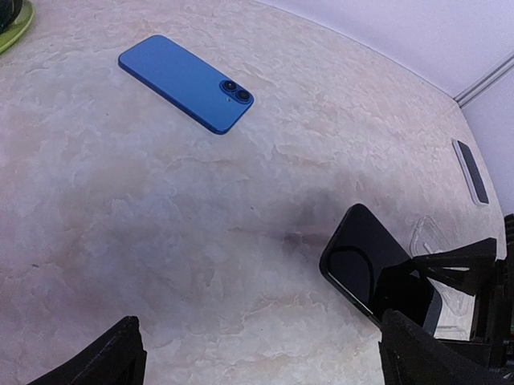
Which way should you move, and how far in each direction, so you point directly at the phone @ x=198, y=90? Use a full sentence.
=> For a straight-on approach to the phone @ x=198, y=90, shift the end effector 6.0 centimetres left and 6.1 centimetres up.
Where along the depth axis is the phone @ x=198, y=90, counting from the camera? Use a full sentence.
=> From where the picture was taken, the phone @ x=198, y=90 is about 27.2 centimetres away.
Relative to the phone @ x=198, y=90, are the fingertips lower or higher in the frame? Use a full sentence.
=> In the frame, the fingertips appear lower than the phone @ x=198, y=90.
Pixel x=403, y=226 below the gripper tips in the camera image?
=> No.
